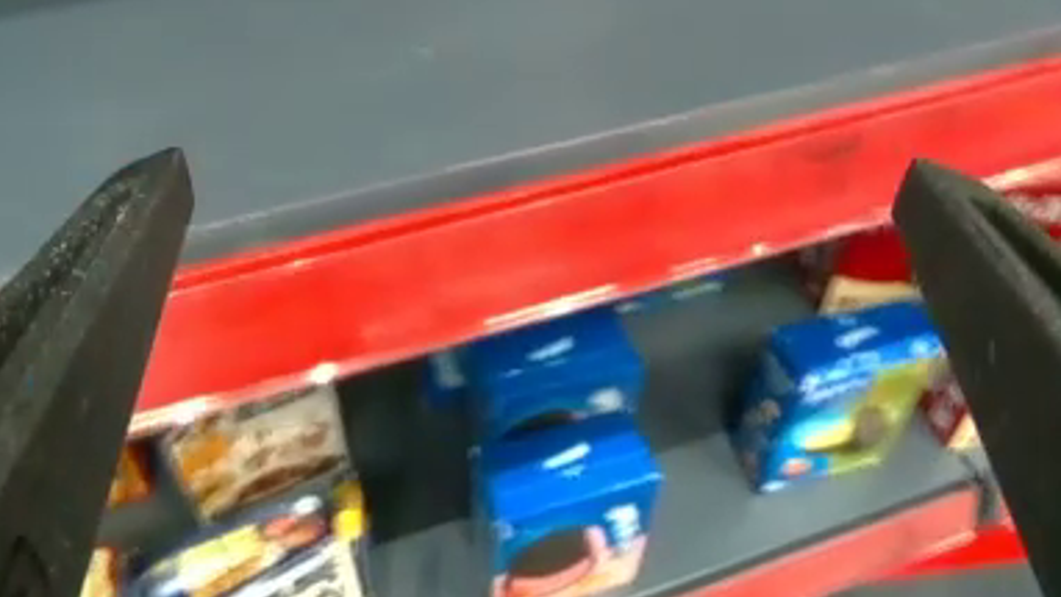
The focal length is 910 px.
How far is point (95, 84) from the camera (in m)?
0.27
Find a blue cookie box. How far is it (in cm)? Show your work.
Pixel: (562, 365)
Edge pixels: (473, 394), (637, 353)
Size in the image = √((637 − 473)² + (394 − 353)²) = 169 px
Real size ≈ 9.6 cm
Distance = focal length × real size ÷ size in the image = 910 × 9.6 ÷ 169 = 51.7 cm
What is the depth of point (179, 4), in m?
0.29
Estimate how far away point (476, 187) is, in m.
0.24
